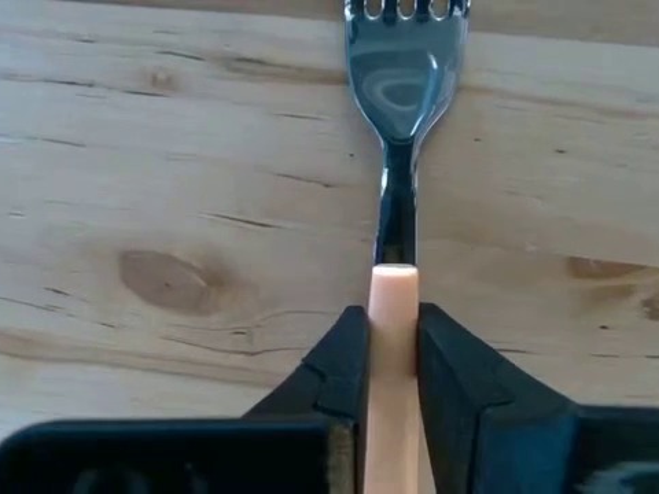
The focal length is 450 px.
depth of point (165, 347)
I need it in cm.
About 12.9 cm from the camera.

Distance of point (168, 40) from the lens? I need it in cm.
It's 10.0 cm away.

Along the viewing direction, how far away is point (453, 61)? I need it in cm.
Depth: 8.9 cm.

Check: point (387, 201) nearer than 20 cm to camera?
yep

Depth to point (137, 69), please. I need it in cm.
Looks like 10.3 cm.

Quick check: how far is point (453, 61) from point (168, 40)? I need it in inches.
Best guess: 2.4 in.

